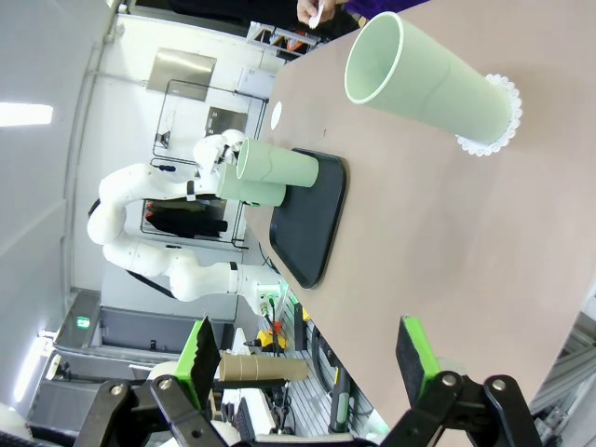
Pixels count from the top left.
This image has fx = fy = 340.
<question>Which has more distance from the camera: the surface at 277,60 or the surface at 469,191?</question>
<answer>surface at 277,60</answer>
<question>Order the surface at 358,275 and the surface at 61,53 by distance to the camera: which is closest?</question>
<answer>surface at 358,275</answer>
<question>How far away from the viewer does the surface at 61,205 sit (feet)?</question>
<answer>11.4</answer>
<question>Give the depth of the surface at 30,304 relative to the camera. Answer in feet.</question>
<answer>9.3</answer>
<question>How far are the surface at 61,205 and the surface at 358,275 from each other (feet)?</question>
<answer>14.1</answer>
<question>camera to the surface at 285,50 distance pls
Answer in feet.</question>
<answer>11.0</answer>
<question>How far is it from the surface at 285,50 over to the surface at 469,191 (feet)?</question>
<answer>11.9</answer>
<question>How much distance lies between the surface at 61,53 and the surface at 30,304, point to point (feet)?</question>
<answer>8.9</answer>
